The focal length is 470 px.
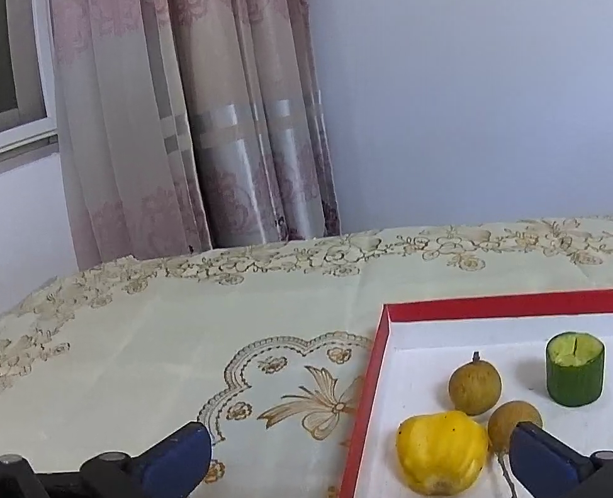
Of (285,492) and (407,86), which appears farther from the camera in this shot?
(407,86)

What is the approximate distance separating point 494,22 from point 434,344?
948mm

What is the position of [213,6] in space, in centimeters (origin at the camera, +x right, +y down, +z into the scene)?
(-18.2, -45.6, 79.1)

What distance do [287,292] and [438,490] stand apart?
27.3 cm

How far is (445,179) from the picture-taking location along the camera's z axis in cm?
115.5

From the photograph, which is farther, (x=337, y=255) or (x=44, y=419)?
(x=337, y=255)

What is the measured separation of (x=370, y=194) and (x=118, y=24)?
2.627 feet

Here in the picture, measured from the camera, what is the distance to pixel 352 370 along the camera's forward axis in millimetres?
306

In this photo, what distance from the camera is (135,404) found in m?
0.313

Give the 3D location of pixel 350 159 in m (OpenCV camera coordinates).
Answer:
(0.116, -0.248, 1.283)

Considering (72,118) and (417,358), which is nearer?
(417,358)

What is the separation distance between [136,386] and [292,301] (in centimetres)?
15.7

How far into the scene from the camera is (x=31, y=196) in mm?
821

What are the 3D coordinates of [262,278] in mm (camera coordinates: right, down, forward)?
(-45, 30, 483)

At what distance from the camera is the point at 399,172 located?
3.995 ft

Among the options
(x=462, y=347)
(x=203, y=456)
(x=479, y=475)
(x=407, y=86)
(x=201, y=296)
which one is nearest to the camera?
(x=203, y=456)

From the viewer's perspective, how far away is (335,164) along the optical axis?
1312mm

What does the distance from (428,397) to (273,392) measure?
0.103 meters

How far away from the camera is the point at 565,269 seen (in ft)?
1.272

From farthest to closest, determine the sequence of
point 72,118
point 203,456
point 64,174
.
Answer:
point 64,174 → point 72,118 → point 203,456

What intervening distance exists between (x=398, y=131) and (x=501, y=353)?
0.980 meters

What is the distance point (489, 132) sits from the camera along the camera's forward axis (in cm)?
105.4

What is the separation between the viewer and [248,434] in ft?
0.867
